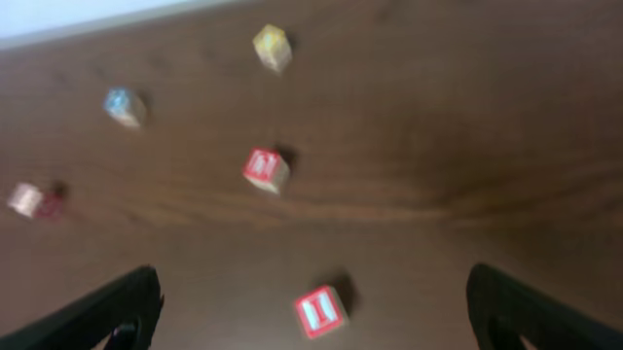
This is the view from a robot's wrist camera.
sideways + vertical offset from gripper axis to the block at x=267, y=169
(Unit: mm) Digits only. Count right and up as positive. -41, -53
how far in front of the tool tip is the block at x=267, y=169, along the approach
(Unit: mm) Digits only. 209
